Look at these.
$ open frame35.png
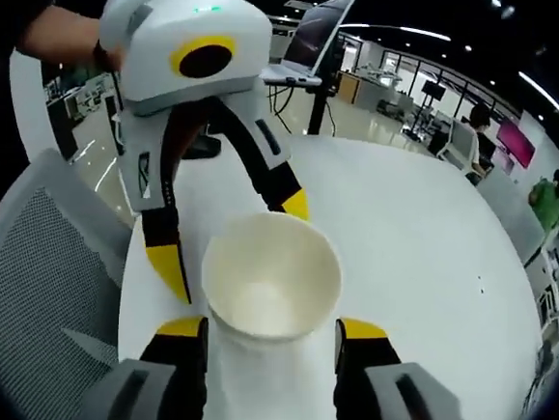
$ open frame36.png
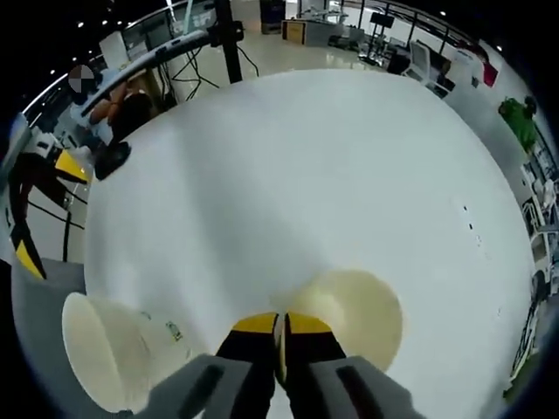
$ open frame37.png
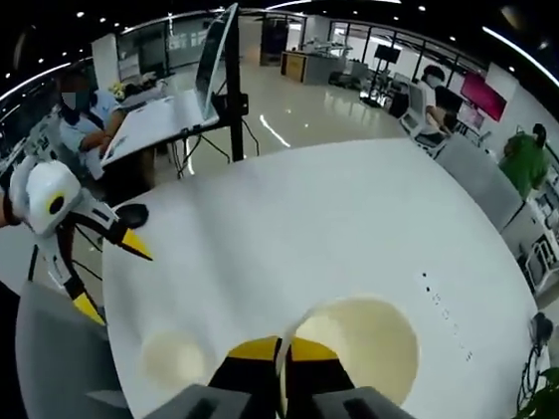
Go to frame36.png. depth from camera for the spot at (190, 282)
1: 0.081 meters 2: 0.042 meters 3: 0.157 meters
3
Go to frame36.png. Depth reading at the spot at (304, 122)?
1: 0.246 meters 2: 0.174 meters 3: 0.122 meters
1
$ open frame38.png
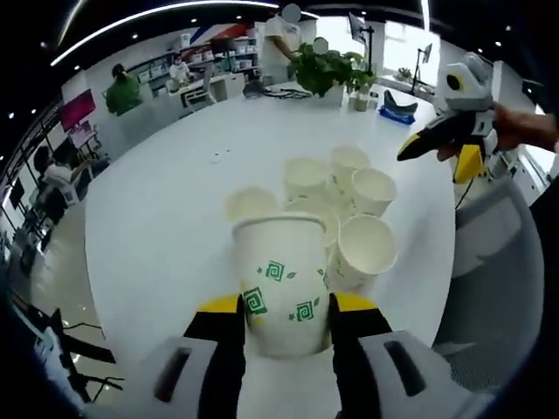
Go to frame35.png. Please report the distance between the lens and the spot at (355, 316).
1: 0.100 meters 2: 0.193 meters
2
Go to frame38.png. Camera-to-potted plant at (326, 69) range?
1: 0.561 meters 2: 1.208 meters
1
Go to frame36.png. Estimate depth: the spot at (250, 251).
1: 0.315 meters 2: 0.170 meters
2
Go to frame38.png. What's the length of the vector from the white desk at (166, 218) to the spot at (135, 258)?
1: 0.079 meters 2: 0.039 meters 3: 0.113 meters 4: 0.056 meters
3
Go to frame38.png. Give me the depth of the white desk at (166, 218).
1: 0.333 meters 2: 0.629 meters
1
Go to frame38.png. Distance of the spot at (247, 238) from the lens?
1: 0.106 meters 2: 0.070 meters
1
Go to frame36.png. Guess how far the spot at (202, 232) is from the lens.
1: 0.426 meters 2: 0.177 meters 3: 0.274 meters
2
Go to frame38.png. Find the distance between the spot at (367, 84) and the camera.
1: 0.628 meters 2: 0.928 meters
1
